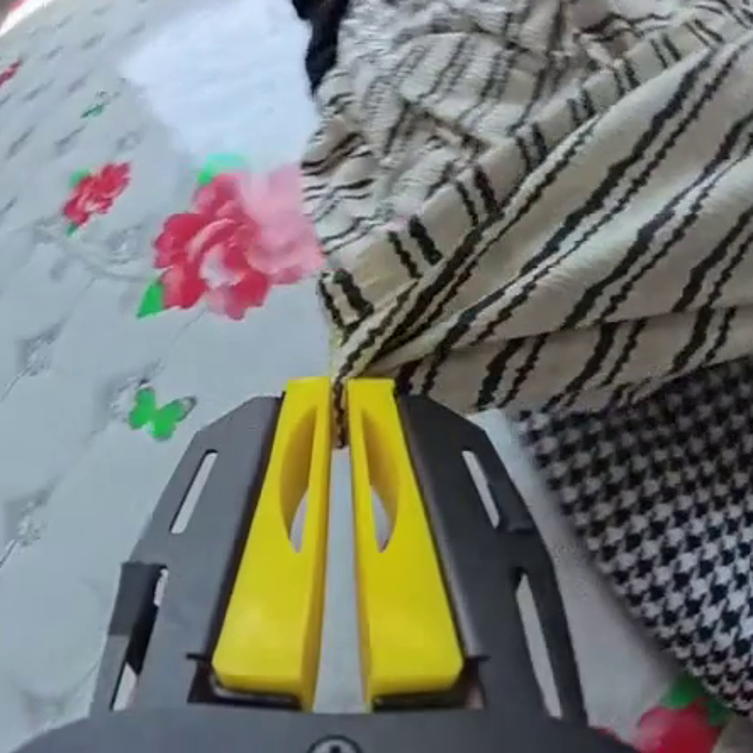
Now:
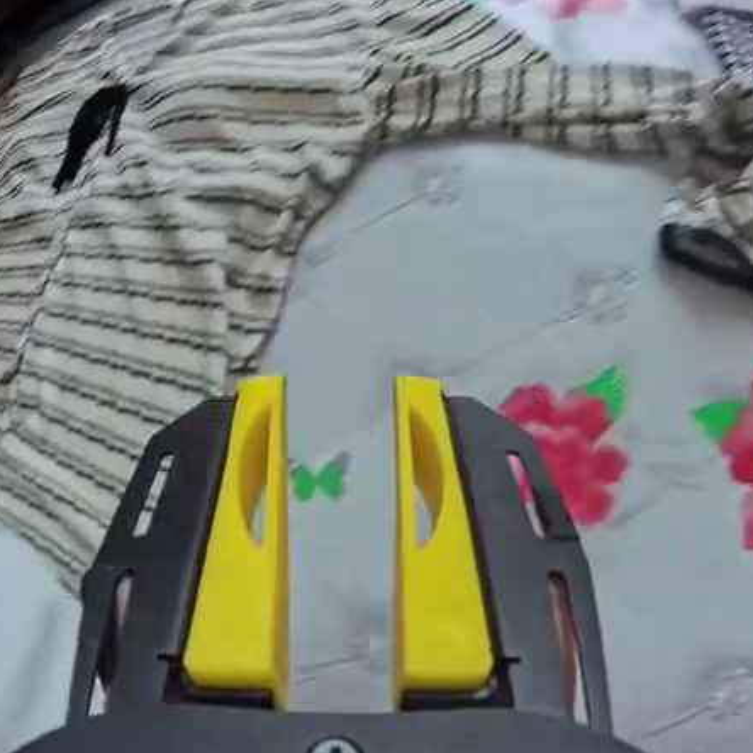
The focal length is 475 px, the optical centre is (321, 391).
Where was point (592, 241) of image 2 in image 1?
hidden
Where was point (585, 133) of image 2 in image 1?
hidden
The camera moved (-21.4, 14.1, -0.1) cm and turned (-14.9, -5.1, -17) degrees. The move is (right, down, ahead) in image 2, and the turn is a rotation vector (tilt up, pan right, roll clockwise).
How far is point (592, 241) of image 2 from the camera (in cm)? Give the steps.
Match in image 1: hidden, so can't triangulate
Depth ≈ 21.9 cm
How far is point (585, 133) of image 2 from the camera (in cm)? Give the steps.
Match in image 1: hidden, so can't triangulate
Depth ≈ 22.4 cm
